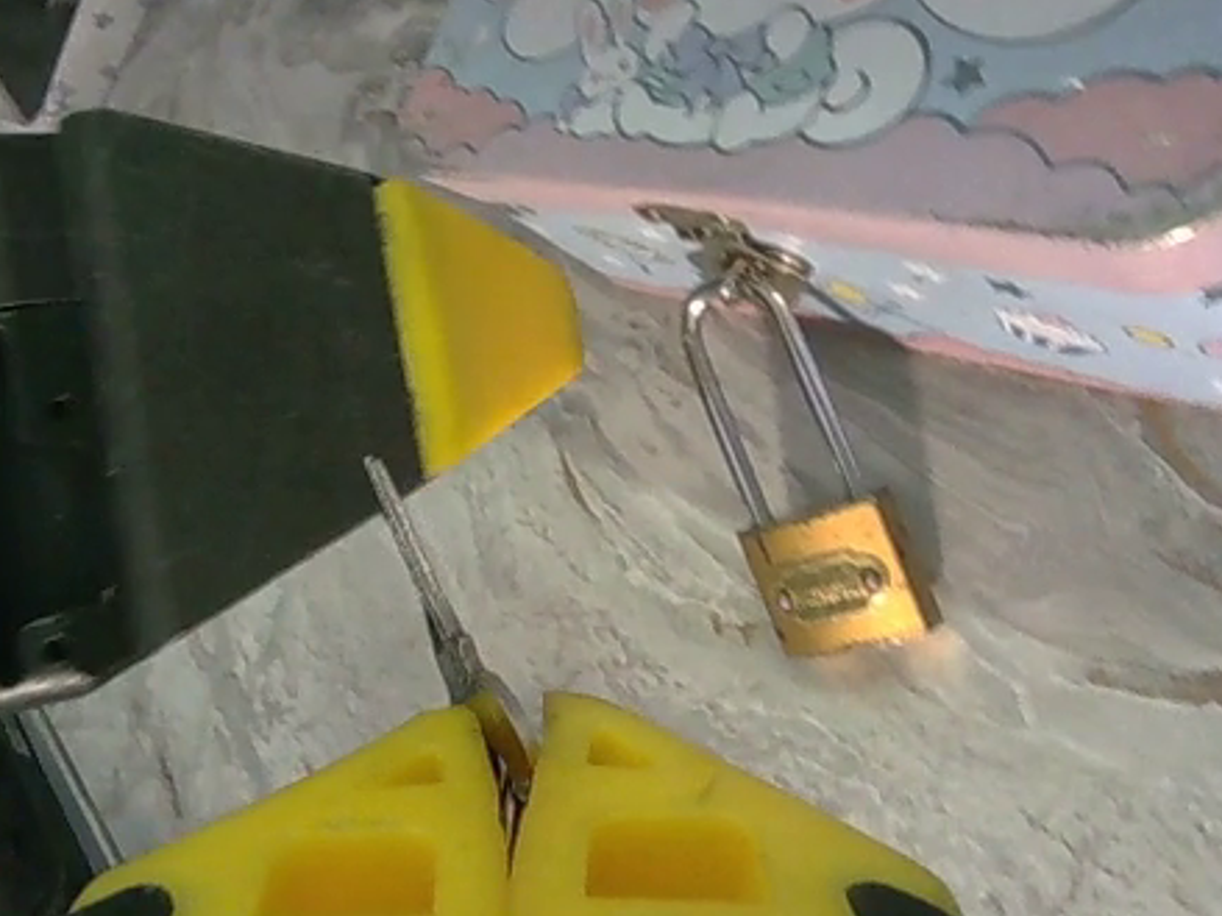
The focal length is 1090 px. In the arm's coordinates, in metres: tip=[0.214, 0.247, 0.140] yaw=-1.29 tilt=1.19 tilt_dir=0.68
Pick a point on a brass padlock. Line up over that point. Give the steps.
Brass padlock: at (836, 577)
Spot straight below the gripper: (1068, 887)
Error right in the picture ≈ -0.020 m
Error up in the picture ≈ 0.053 m
Picture right, in the arm's axes = (cos(yaw), sin(yaw)) = (cos(-1.29), sin(-1.29)) = (0.277, -0.961)
Picture up, in the arm's axes = (-sin(yaw), cos(yaw)) = (0.961, 0.277)
Move = error right × picture right + error up × picture up = -0.020 × (0.277, -0.961) + 0.053 × (0.961, 0.277) = (0.045, 0.034) m
Target = tip + move = (0.214, 0.247) + (0.045, 0.034) = (0.259, 0.281) m
Length of the move = √(0.045² + 0.034²) = 0.056 m
Lined up before moving (within 0.02 m)? 0.056 ≥ 0.02, so no
